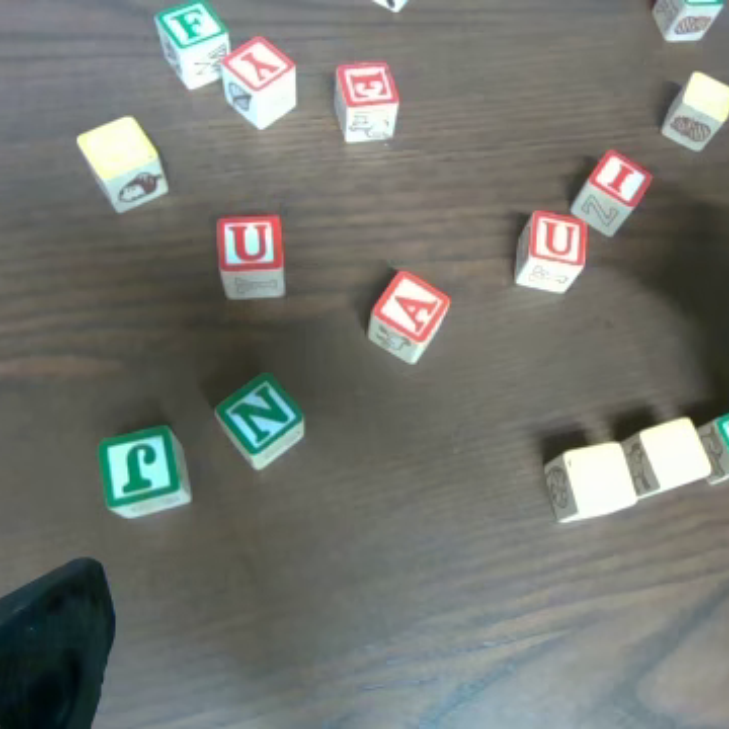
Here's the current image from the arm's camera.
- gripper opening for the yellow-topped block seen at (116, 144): 30 mm
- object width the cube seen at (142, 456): 32 mm
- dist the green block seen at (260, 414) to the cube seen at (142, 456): 51 mm
